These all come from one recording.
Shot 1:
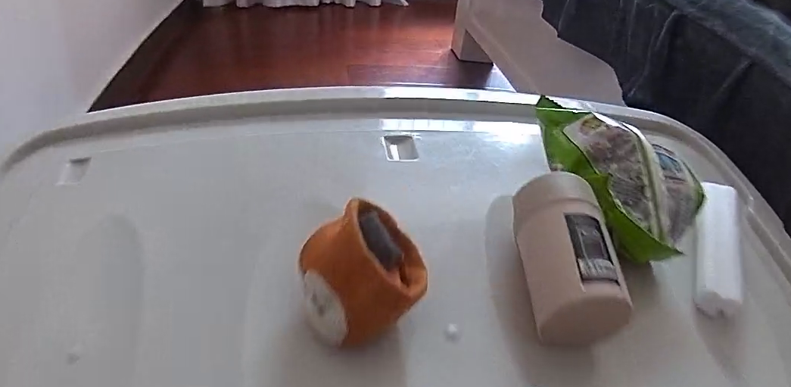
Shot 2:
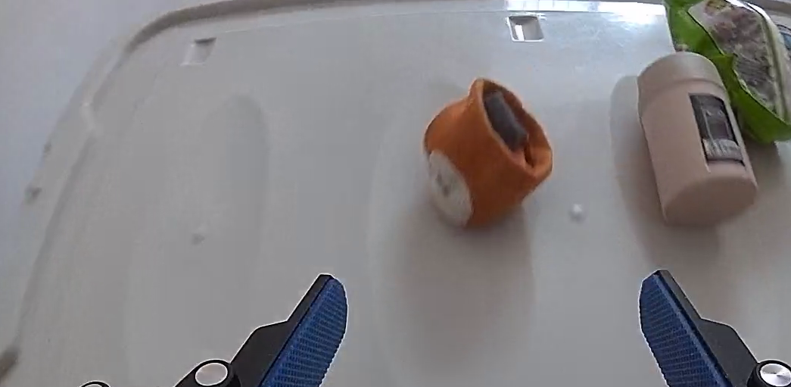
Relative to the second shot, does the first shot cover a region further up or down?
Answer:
up
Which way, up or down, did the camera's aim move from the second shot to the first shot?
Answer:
up
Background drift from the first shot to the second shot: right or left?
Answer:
right
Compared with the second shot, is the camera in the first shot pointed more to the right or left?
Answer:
right
